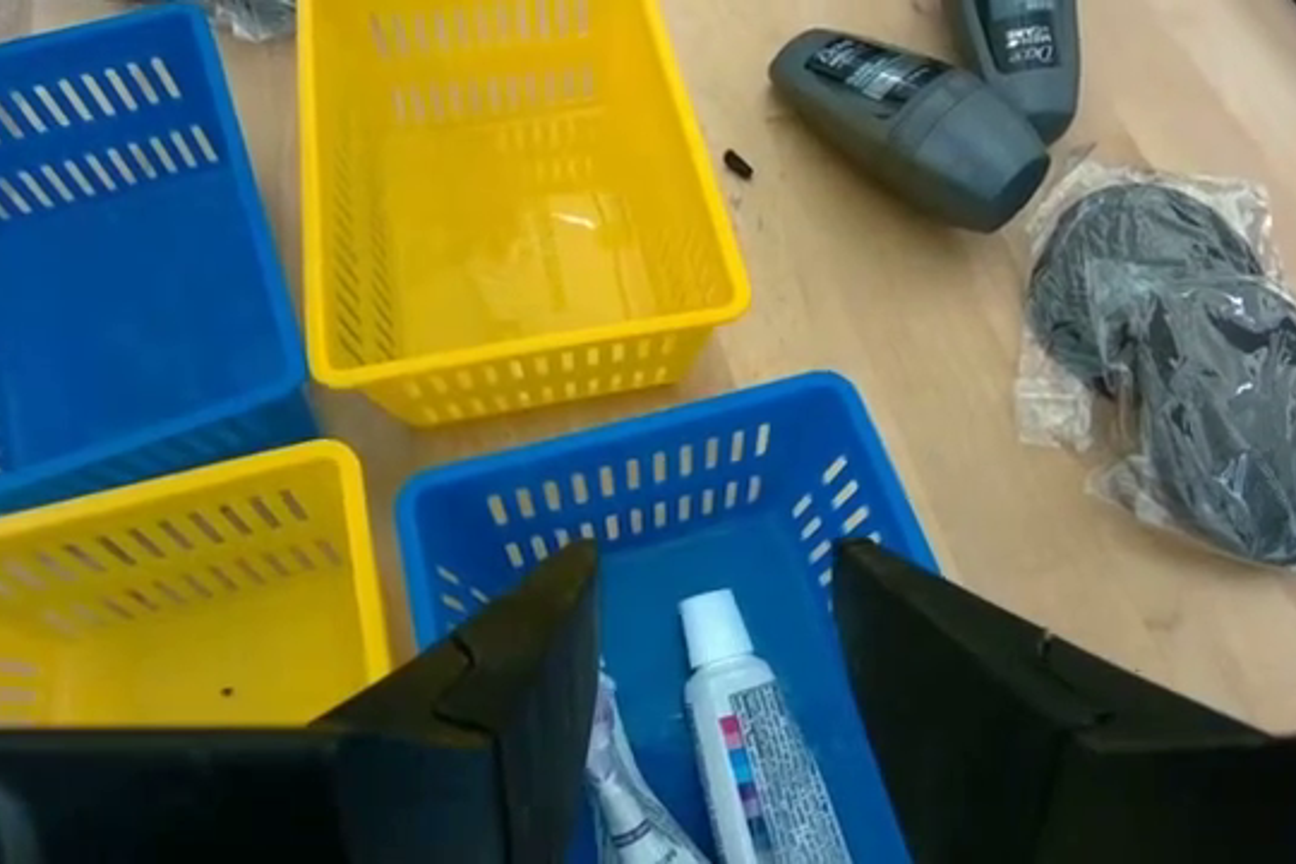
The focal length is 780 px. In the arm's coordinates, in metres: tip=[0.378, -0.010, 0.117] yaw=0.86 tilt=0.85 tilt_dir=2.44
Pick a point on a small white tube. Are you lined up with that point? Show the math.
Small white tube: pixel (627, 807)
Where the gripper would land if it went straight down: (688, 696)
Offset right in the picture: about -0.015 m
Offset up in the picture: about -0.025 m
Picture right, in the arm's axes = (cos(yaw), sin(yaw)) = (cos(0.86), sin(0.86)) = (0.652, 0.758)
Picture up, in the arm's axes = (-sin(yaw), cos(yaw)) = (-0.758, 0.652)
Move = offset right * picture right + offset up * picture up = -0.015 * (0.652, 0.758) + (-0.025) * (-0.758, 0.652) = (0.009, -0.028) m
Goal = tip + move = (0.378, -0.010) + (0.009, -0.028) = (0.387, -0.038) m
Length of the move = sqrt(0.009^2 + (-0.028)^2) = 0.029 m
Lined up (within 0.02 m)? 0.029 >= 0.02, so no
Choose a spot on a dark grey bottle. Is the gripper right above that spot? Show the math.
Dark grey bottle: pixel (906, 111)
Where the gripper would land if it went straight down: (688, 696)
Offset right in the picture: about 0.076 m
Offset up in the picture: about 0.184 m
Picture right, in the arm's axes = (cos(yaw), sin(yaw)) = (cos(0.86), sin(0.86)) = (0.652, 0.758)
Picture up, in the arm's axes = (-sin(yaw), cos(yaw)) = (-0.758, 0.652)
Move = offset right * picture right + offset up * picture up = 0.076 * (0.652, 0.758) + 0.184 * (-0.758, 0.652) = (-0.090, 0.178) m
Goal = tip + move = (0.378, -0.010) + (-0.090, 0.178) = (0.288, 0.168) m
Length of the move = sqrt((-0.090)^2 + 0.178^2) = 0.199 m
Lined up (within 0.02 m)? 0.199 >= 0.02, so no
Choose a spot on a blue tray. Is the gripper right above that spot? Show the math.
Blue tray: pixel (90, 358)
Where the gripper would land if it went straight down: (688, 696)
Offset right in the picture: about -0.193 m
Offset up in the picture: about 0.107 m
Picture right, in the arm's axes = (cos(yaw), sin(yaw)) = (cos(0.86), sin(0.86)) = (0.652, 0.758)
Picture up, in the arm's axes = (-sin(yaw), cos(yaw)) = (-0.758, 0.652)
Move = offset right * picture right + offset up * picture up = -0.193 * (0.652, 0.758) + 0.107 * (-0.758, 0.652) = (-0.207, -0.077) m
Goal = tip + move = (0.378, -0.010) + (-0.207, -0.077) = (0.171, -0.087) m
Length of the move = sqrt((-0.207)^2 + (-0.077)^2) = 0.221 m
Lined up (within 0.02 m)? 0.221 >= 0.02, so no
